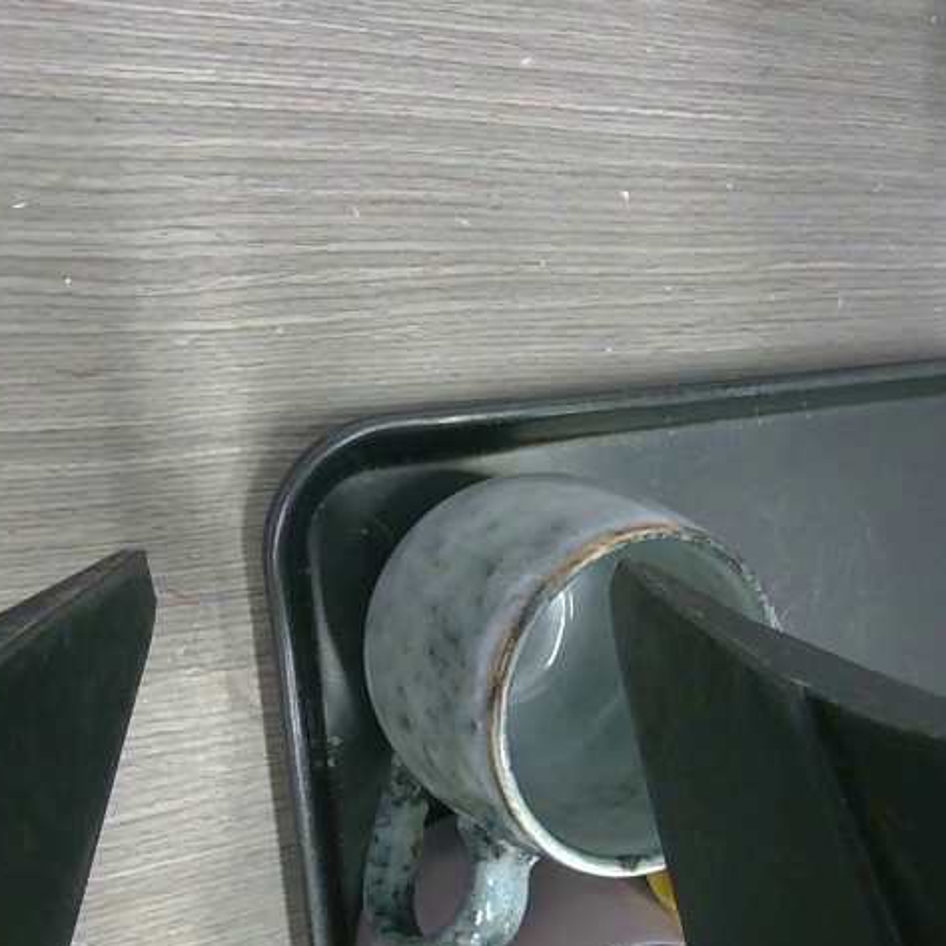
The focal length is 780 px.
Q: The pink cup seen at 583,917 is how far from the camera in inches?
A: 6.8 inches
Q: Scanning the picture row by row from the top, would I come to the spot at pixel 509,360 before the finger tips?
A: yes
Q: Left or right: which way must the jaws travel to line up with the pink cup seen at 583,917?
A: right
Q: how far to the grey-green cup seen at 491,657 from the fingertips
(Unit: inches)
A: 1.2 inches
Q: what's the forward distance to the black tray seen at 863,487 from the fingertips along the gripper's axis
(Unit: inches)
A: 4.4 inches
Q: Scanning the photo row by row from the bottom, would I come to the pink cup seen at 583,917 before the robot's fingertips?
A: yes
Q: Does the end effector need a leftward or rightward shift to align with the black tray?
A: right
